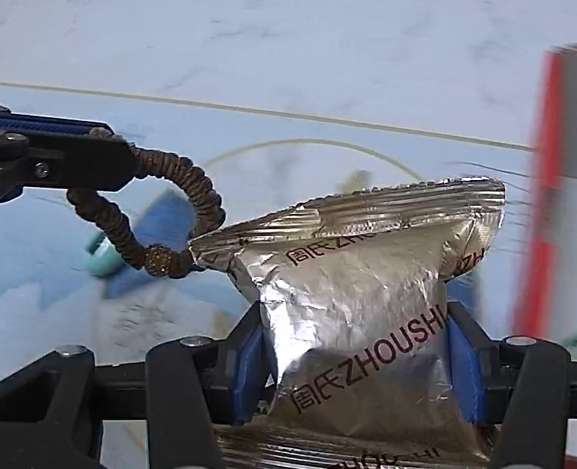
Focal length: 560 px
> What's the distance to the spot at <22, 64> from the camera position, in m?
0.548
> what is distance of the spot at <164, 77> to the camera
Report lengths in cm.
48.0
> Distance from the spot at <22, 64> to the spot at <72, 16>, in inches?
3.2
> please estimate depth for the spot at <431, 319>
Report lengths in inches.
5.1
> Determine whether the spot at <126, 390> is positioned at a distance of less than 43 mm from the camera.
no
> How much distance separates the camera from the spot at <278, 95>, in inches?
17.3
